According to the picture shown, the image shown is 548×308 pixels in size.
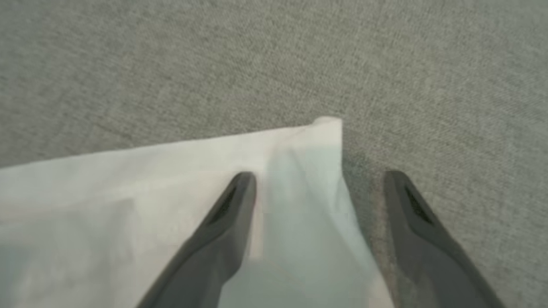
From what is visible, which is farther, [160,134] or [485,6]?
[485,6]

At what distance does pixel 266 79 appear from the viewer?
112 mm

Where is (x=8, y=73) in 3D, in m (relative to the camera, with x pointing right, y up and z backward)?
(-0.084, 0.026, -0.108)

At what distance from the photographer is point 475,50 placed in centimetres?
12.1

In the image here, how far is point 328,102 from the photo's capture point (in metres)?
0.111

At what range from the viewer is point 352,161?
0.351 feet

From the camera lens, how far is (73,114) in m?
0.106

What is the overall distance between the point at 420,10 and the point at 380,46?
0.085 ft

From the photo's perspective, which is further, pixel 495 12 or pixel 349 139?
pixel 495 12

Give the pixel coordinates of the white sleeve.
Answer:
[81,215]

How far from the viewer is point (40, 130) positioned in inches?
4.07

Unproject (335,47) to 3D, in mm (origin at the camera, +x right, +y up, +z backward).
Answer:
(22, 38, -116)

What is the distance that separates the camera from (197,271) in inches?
2.81

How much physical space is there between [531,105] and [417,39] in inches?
2.04

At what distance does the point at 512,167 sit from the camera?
11.0cm

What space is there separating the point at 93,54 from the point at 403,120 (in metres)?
0.106

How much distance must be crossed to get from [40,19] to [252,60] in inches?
2.82
